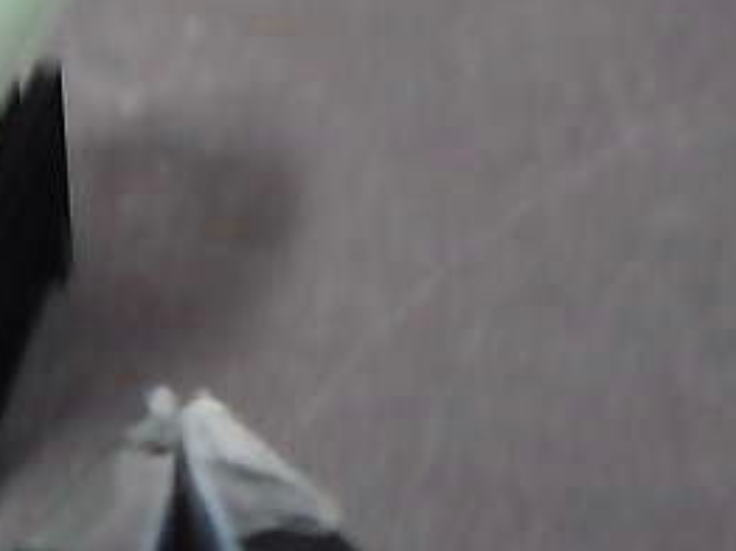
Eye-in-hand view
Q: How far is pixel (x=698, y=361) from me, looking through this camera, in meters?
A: approx. 0.412 meters
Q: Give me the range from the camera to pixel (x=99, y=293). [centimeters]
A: approx. 41.7 centimeters
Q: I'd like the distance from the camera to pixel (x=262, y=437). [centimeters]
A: approx. 36.6 centimeters
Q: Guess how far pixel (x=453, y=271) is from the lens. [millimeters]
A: approx. 445 millimeters
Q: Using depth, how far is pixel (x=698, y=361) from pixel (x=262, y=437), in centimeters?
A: approx. 14.0 centimeters
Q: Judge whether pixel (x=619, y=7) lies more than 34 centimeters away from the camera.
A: yes
